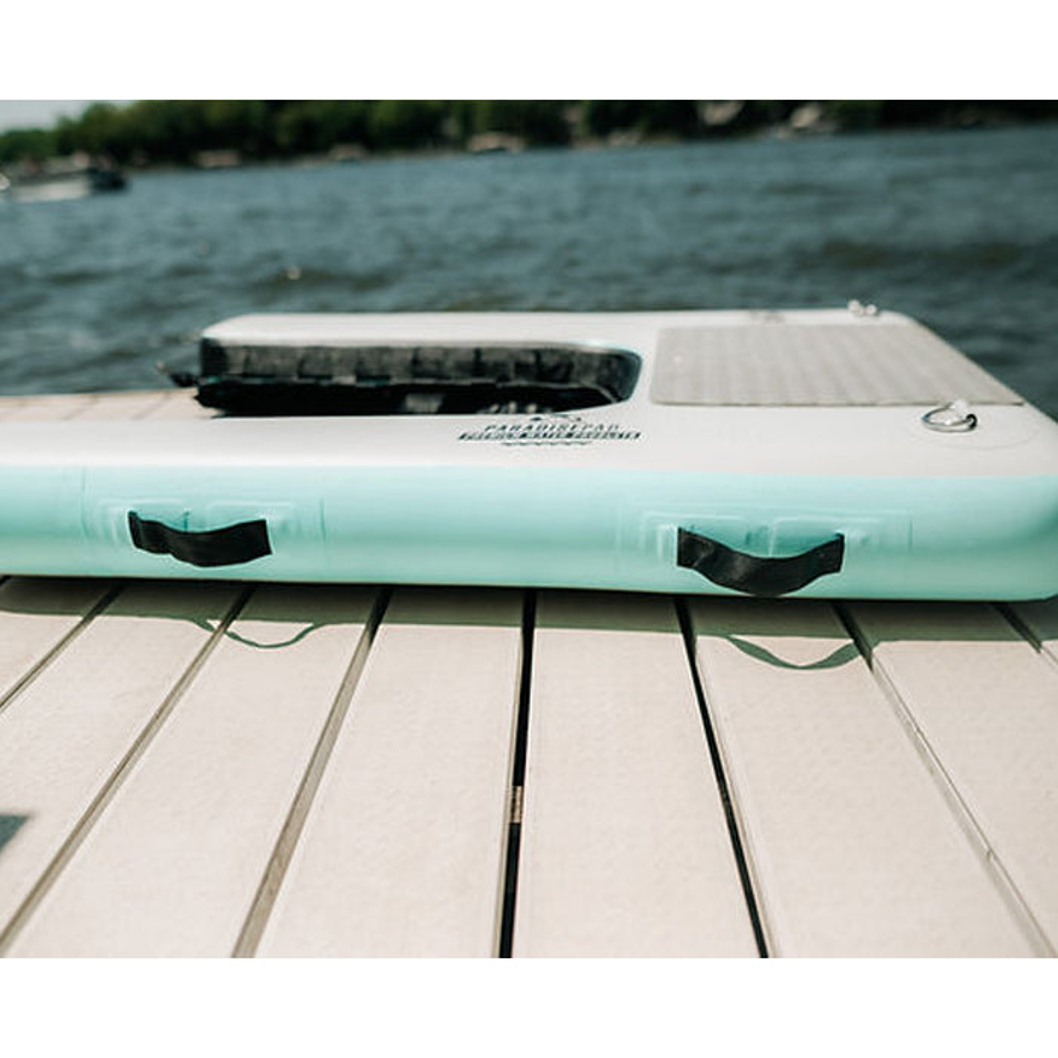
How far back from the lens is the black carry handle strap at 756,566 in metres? 1.20
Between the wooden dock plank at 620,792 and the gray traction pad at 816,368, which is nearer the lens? wooden dock plank
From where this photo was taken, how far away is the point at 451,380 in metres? 1.72
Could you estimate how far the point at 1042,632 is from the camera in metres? 1.24
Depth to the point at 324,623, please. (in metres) 1.31
